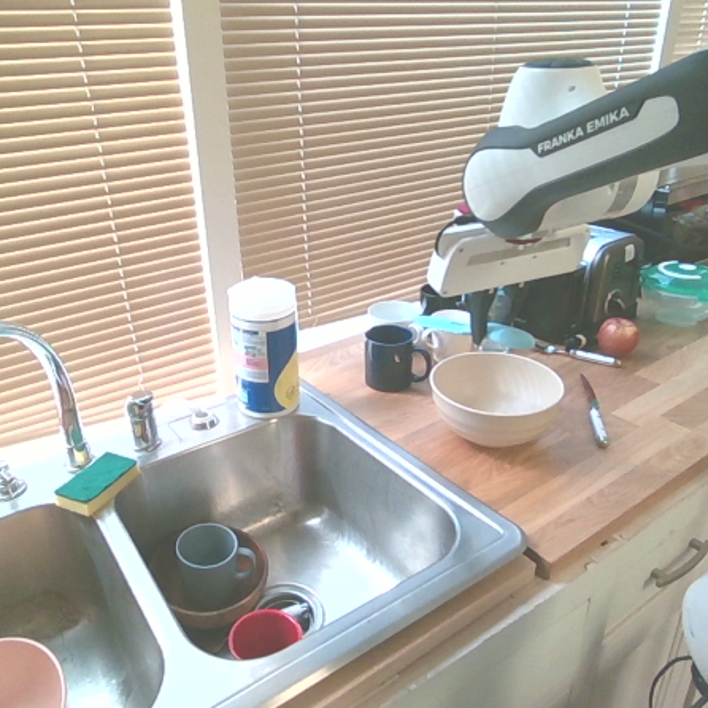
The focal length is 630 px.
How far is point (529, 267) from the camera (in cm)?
76.2
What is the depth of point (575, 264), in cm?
78.1
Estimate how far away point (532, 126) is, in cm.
63.3
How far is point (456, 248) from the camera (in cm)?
71.2
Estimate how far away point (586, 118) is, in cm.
47.5
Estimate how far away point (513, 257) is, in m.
0.75
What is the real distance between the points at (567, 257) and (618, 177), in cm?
32.1
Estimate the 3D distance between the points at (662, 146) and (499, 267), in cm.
32.3
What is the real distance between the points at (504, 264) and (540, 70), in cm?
22.0
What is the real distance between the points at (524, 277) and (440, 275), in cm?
11.7
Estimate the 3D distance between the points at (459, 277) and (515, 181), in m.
0.21
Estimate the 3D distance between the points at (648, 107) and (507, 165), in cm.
12.8
